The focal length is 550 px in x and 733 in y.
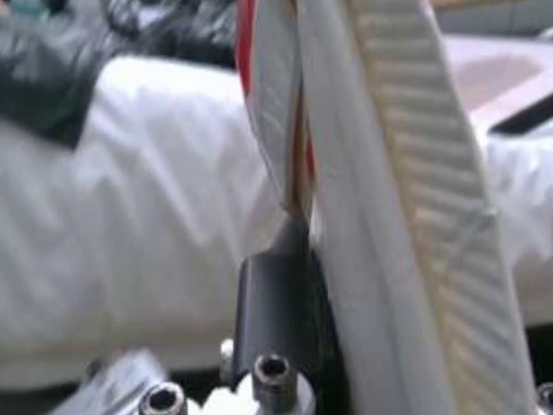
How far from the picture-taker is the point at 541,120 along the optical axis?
905mm

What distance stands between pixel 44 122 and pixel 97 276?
0.453 ft

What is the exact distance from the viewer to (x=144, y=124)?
62.1 centimetres

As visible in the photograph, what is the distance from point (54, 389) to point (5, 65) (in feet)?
1.038

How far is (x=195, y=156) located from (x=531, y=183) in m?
0.487

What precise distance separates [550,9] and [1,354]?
5.649 feet

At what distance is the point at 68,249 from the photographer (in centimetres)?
60.3

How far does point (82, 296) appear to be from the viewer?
24.43 inches

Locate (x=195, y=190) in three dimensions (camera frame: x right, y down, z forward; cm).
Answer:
(-9.4, -1.4, 64.3)

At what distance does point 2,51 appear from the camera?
58.1 cm

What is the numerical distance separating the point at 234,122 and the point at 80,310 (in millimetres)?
243

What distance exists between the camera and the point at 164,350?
2.265ft

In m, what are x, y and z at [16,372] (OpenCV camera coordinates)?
(-0.315, 0.151, 0.656)

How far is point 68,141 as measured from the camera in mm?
594

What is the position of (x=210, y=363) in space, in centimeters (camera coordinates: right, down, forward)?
(-8.8, 15.7, 72.5)

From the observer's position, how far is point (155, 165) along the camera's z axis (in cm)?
62.5

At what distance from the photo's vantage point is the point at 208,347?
0.711m
